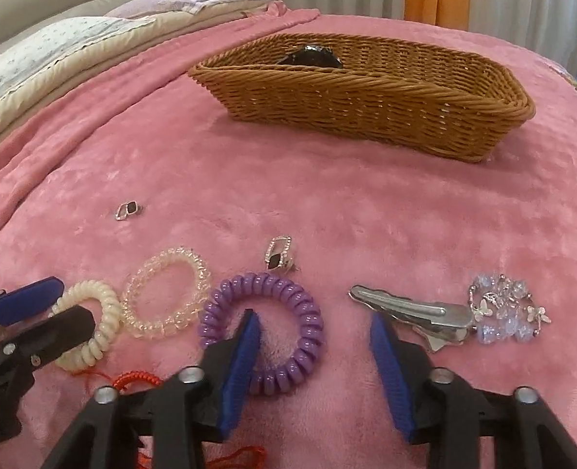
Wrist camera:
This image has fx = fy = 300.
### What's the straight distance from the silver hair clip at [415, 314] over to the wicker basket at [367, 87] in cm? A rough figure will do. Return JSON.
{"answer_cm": 14}

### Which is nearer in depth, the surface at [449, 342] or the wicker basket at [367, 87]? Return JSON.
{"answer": "surface at [449, 342]"}

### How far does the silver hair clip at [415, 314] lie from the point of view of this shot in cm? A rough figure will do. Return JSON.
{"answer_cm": 11}

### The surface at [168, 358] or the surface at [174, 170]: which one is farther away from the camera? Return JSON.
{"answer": "surface at [174, 170]"}

